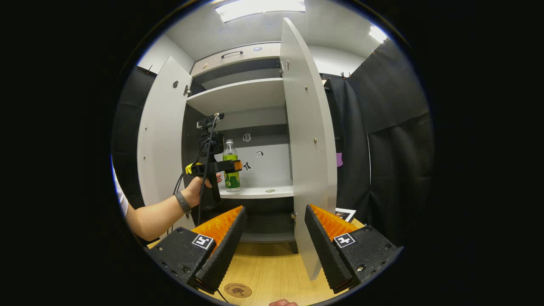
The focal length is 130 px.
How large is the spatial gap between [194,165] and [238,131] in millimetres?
469

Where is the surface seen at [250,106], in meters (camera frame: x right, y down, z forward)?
(-0.125, -0.369, 0.663)

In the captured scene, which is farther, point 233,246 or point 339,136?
point 339,136

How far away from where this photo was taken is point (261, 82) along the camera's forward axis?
1.347ft

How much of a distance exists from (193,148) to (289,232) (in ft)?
2.231

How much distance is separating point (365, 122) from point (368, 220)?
1065 mm

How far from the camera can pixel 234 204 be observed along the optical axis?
0.716 meters

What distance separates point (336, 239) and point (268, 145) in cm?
68.1

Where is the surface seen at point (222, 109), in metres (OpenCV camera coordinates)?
(-0.294, -0.359, 0.644)

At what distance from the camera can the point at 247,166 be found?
0.745 meters

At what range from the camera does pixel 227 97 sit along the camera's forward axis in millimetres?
513

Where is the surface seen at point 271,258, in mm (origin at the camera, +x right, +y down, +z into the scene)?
(-4, 435, 367)

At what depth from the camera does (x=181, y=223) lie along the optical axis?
414 millimetres

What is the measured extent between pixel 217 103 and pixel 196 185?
0.508 m

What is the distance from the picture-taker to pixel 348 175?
895 mm

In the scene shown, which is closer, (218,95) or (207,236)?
(207,236)

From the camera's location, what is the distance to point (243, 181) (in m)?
0.750

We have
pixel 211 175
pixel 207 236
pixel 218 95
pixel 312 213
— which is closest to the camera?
pixel 207 236

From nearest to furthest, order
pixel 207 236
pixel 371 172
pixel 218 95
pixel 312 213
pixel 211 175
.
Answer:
pixel 207 236
pixel 312 213
pixel 211 175
pixel 218 95
pixel 371 172

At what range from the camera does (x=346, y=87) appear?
32.25 inches

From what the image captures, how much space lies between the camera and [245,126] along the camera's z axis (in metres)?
0.725

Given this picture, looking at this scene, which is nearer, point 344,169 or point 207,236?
point 207,236

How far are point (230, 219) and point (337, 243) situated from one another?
0.103 m
